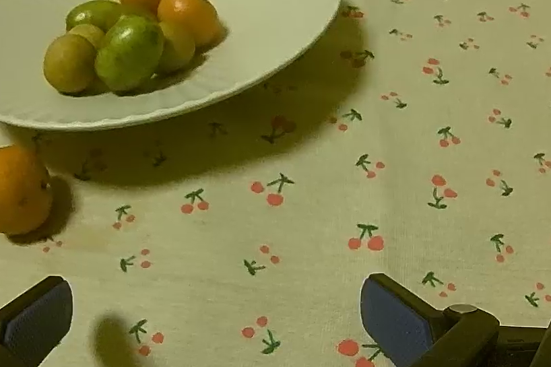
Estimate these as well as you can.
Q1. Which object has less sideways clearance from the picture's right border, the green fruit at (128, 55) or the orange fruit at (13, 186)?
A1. the green fruit

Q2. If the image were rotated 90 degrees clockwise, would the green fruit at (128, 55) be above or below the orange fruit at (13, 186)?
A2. below

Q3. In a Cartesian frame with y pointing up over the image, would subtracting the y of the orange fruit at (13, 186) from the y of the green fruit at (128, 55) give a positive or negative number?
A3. positive

